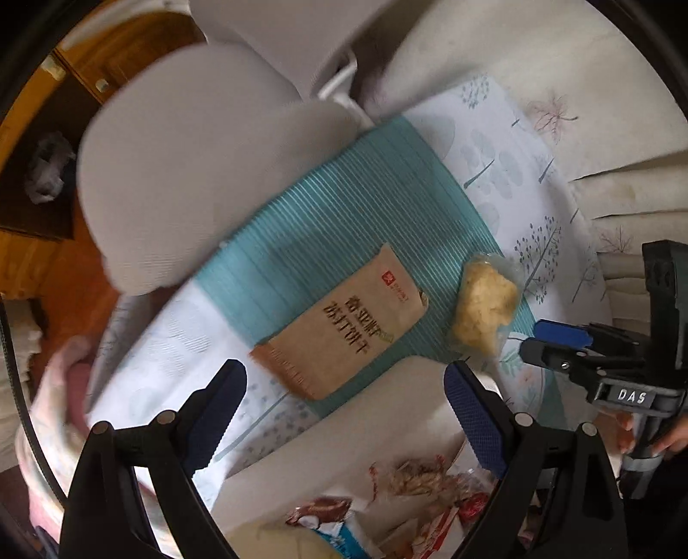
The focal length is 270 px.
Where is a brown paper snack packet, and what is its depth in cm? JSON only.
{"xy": [344, 333], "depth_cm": 17.7}
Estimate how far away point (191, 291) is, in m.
0.161
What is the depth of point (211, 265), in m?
0.162
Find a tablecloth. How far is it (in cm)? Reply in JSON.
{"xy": [344, 224], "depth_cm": 18.0}
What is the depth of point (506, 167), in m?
0.209
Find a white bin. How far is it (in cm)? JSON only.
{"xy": [357, 426], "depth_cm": 15.1}
